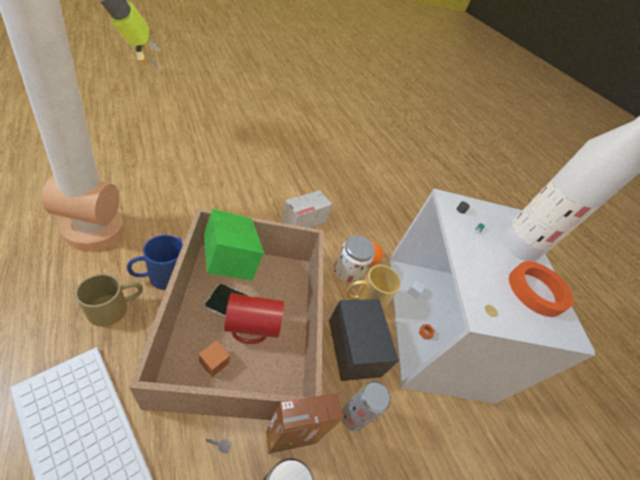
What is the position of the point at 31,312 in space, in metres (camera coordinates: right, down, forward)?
(-0.564, 0.142, 0.660)

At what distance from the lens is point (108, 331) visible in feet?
2.201

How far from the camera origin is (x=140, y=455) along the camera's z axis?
0.545 metres

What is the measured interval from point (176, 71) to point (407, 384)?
1445 mm

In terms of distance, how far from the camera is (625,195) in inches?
64.94

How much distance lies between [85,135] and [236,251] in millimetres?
358

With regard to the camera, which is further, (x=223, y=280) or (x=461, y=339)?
(x=223, y=280)

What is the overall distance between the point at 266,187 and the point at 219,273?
0.473 meters

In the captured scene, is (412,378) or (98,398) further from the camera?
(412,378)

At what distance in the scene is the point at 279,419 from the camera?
1.633 feet

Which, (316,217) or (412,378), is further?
(316,217)

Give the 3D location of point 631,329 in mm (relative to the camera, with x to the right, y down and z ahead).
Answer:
(955, 274, 1036)

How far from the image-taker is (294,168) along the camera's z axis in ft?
3.809

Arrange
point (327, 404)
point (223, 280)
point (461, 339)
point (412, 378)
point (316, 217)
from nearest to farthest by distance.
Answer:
point (327, 404), point (461, 339), point (412, 378), point (223, 280), point (316, 217)

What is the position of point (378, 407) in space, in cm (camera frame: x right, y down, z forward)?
(9.8, 28.1, 56.6)

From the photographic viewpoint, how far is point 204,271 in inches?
31.83

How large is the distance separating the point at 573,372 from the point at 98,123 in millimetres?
1549

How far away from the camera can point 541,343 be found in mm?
558

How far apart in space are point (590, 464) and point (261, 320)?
773 millimetres

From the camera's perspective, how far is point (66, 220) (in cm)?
77.3

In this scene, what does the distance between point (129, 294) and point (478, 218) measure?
78.2 centimetres

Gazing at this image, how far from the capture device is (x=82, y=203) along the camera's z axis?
2.272 ft

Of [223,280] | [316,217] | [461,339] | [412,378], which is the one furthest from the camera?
[316,217]
